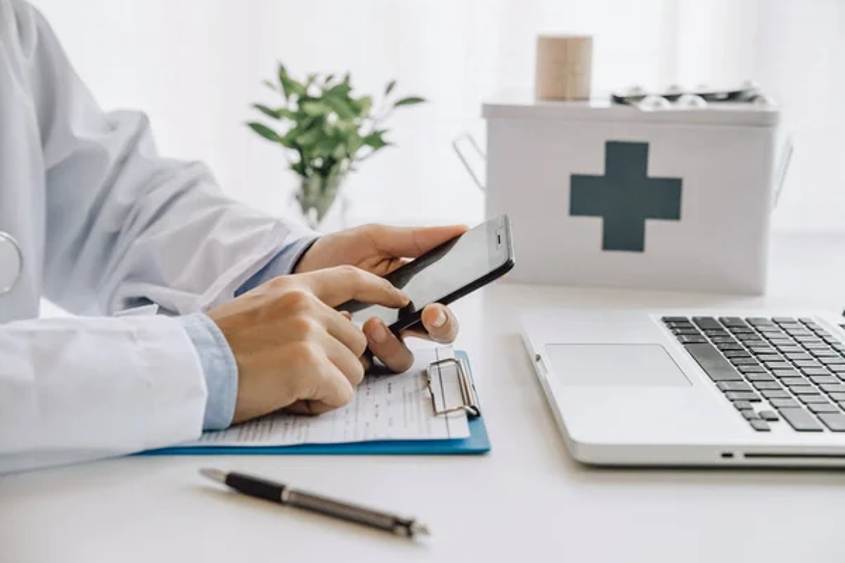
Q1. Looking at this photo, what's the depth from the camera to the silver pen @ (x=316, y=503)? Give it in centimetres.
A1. 94 centimetres

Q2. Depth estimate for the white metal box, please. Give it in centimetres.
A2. 142 centimetres

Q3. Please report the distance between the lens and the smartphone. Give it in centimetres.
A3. 115 centimetres

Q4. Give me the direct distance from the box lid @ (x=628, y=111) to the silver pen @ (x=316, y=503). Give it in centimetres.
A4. 59 centimetres

